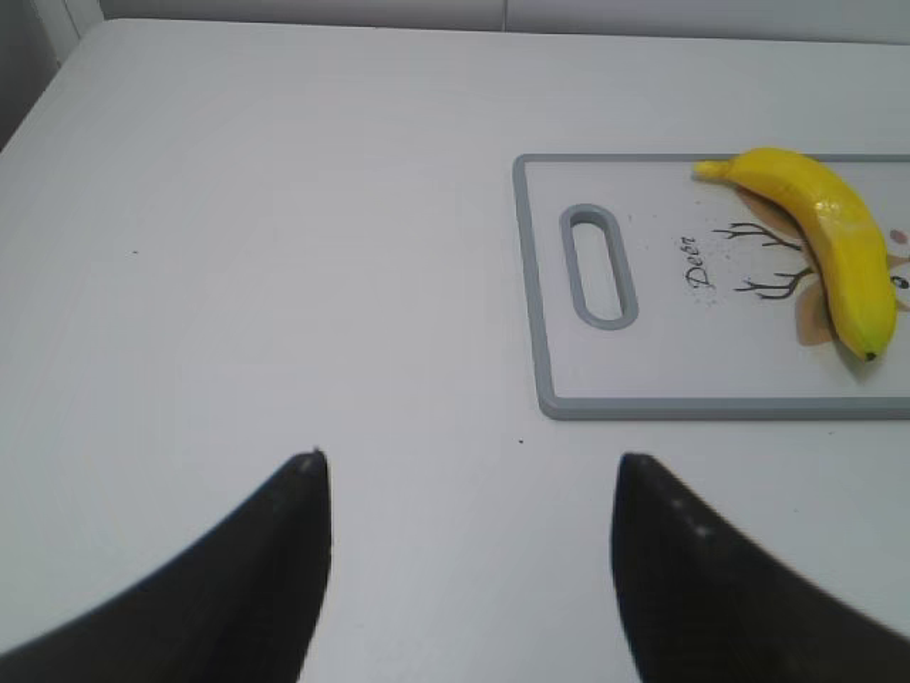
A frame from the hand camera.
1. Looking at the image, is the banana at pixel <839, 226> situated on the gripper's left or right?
right
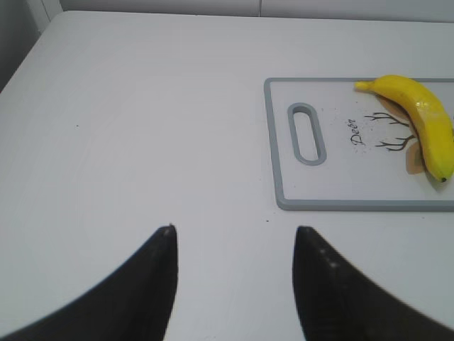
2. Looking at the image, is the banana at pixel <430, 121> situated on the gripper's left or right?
right
